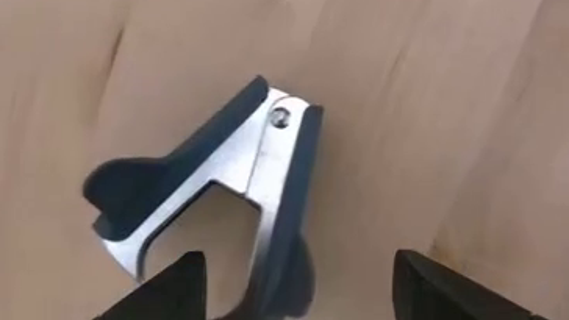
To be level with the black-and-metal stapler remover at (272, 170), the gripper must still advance 0.6 cm.
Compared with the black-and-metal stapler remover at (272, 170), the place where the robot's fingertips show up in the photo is lower.
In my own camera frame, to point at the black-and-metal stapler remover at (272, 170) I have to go up.
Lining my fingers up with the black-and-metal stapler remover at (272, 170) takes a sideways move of 0.8 cm to the left.
